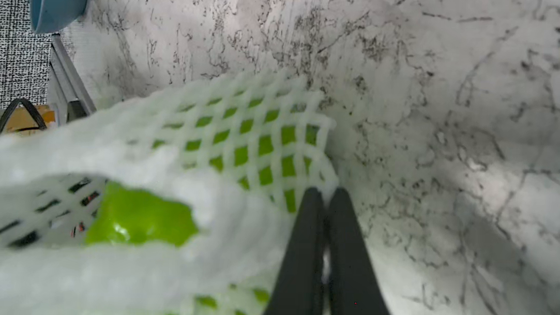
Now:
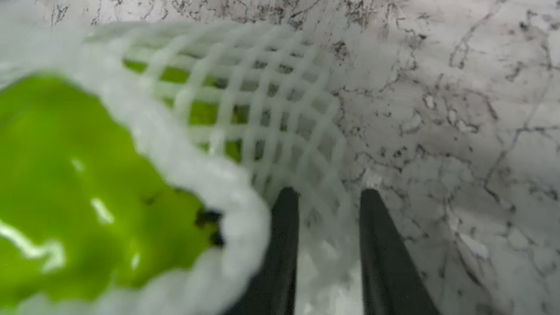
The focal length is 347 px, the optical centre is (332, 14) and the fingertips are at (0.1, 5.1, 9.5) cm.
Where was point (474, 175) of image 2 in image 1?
[486, 212]
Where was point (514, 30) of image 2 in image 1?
[516, 70]
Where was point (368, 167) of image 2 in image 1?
[392, 195]
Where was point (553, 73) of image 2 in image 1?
[557, 115]
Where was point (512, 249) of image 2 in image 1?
[525, 286]
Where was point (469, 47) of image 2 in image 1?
[473, 86]
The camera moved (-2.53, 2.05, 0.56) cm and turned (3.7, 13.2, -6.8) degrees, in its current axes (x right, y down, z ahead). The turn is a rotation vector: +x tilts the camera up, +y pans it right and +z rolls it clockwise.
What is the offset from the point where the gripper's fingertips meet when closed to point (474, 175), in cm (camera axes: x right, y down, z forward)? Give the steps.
Same point in image 1: (486, 212)
Lens distortion: small
Corrected for the turn = (486, 212) rotated by (-3.7, -13.2, 6.8) degrees = (378, 241)
Shift in x = 378 - 474 = -96 px
Pixels from centre = 378 - 332 = 46 px
Depth = (focal length · move right - pixels from centre · move ahead) / shift = (347 · (-2.53) - 46 · 0.56) / (-96) = (-877.91 - 25.76) / (-96) = -903.67 / (-96) = 9.4 cm
Right of the camera ≈ 3.9 cm
Down from the camera ≈ 4.1 cm
From the fingertips = (right, down, depth) - fingertips = (3.9, 4.1, 9.4) - (0.1, 5.1, 9.5) = (3.8, -1.0, -0.1) cm
Between the fingers? maybe
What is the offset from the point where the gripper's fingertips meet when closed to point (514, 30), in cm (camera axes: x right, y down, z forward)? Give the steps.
Same point in image 1: (516, 70)
Lens distortion: small
Corrected for the turn = (516, 70) rotated by (-3.7, -13.2, 6.8) degrees = (417, 103)
Shift in x = 417 - 514 = -97 px
Pixels from centre = 417 - 332 = 85 px
Depth = (focal length · move right - pixels from centre · move ahead) / shift = (347 · (-2.53) - 85 · 0.56) / (-97) = (-877.91 - 47.6) / (-97) = -925.51 / (-97) = 9.5 cm
Right of the camera = (x - centre x) · depth / focal length = (514 - 332) · 9.5 / 347 = 5.0 cm
Down from the camera = (y - centre y) · depth / focal length = (30 - 14) · 9.5 / 347 = 0.4 cm
From the fingertips = (right, down, depth) - fingertips = (5.0, 0.4, 9.5) - (0.1, 5.1, 9.5) = (4.9, -4.7, 0.0) cm
Between the fingers? no
